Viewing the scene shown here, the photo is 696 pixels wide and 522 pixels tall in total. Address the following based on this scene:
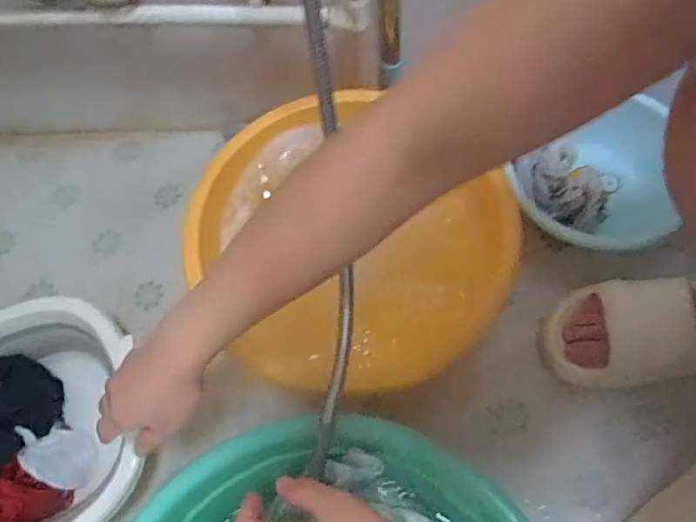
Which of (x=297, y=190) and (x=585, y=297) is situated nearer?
(x=297, y=190)

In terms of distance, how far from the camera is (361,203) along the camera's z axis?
0.314 meters

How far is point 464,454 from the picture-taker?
60.1 cm

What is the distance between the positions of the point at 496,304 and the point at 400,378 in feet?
0.443

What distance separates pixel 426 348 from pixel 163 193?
433mm

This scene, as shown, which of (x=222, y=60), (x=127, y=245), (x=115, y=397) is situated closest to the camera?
(x=115, y=397)

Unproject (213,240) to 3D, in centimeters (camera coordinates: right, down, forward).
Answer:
(-15.6, -2.4, 63.2)

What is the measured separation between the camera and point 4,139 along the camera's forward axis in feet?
2.680

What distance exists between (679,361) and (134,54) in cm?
72.0

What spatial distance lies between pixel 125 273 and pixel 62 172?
199 mm

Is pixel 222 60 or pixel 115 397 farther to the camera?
pixel 222 60

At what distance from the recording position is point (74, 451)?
0.602 meters

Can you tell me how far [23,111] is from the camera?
0.752m

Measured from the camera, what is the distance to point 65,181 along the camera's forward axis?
780 millimetres

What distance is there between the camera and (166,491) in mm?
461

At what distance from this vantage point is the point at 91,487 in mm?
593

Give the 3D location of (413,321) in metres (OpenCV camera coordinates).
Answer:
(0.074, 0.068, 0.615)

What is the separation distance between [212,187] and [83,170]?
0.936ft

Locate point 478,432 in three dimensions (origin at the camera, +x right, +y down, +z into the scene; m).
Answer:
(0.146, 0.192, 0.606)

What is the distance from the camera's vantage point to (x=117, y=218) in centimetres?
75.8

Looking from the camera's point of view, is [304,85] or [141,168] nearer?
[304,85]

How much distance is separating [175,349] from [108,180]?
0.497 meters

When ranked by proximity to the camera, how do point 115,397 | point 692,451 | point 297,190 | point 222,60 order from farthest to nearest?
1. point 222,60
2. point 692,451
3. point 115,397
4. point 297,190
